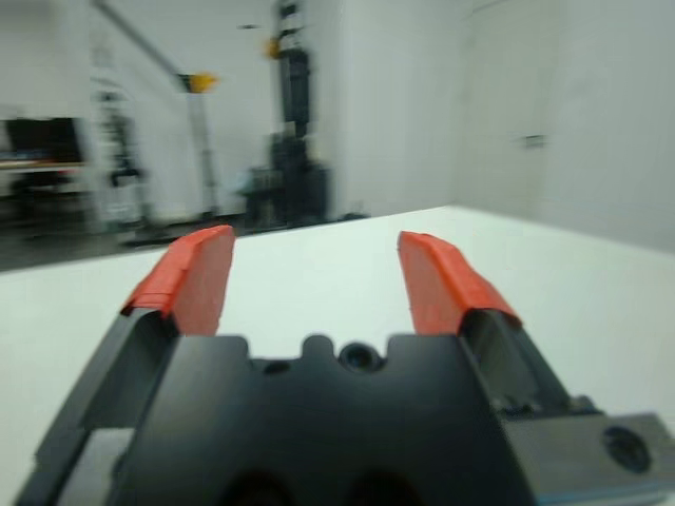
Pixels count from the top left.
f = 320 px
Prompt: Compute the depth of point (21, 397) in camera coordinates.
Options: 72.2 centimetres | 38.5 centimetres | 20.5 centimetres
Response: 20.5 centimetres

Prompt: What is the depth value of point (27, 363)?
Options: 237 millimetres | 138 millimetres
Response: 237 millimetres

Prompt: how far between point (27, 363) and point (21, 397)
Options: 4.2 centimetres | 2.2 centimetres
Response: 4.2 centimetres

